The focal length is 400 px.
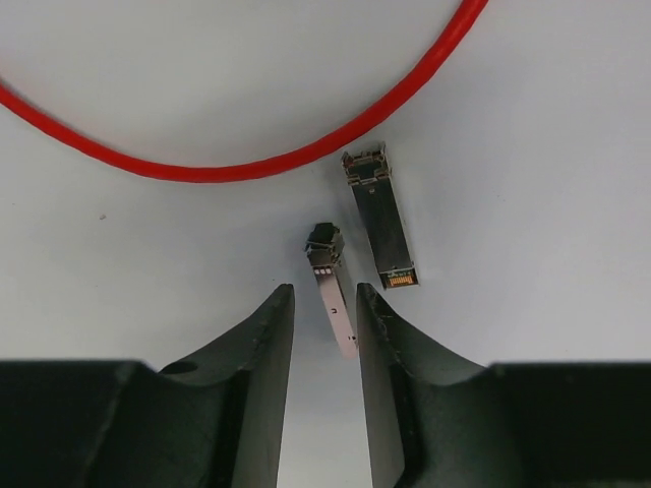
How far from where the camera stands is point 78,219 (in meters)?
0.17

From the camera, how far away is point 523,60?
0.11 m

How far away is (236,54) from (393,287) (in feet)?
0.31

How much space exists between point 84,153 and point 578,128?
166 mm

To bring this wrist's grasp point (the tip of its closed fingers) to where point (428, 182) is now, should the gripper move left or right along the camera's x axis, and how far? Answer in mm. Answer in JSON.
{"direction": "right", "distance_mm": 35}

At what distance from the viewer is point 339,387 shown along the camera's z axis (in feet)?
0.62

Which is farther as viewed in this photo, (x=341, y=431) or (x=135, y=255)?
(x=341, y=431)

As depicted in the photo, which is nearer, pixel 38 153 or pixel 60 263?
pixel 38 153

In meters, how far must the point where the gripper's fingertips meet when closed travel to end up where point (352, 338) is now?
0.02

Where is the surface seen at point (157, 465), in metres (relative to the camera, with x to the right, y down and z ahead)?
(-0.019, 0.025, 0.044)

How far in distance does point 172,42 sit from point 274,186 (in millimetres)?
55

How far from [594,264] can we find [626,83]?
0.06 m

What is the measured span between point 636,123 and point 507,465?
0.383 feet

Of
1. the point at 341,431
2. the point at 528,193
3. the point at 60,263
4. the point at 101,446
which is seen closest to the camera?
the point at 101,446

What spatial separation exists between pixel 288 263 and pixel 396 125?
0.07 m

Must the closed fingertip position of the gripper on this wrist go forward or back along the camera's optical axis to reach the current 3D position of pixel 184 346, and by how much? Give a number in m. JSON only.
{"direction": "forward", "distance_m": 0.047}

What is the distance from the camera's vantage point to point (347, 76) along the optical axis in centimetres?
11.9

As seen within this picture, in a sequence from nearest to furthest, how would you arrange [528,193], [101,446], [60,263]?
[101,446] → [528,193] → [60,263]

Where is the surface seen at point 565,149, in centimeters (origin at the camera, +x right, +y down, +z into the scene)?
(7.1, -2.9, 11.8)

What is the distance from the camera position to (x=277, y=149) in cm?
13.6

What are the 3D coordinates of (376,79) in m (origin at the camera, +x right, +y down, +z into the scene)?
(0.014, -0.050, 0.118)

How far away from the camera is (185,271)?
17.2cm

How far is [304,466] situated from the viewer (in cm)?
23.0

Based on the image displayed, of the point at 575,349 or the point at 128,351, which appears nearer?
the point at 575,349

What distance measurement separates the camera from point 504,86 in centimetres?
11.3

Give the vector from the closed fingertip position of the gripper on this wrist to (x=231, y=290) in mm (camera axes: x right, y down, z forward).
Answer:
(-41, 1, 23)

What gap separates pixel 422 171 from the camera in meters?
0.13
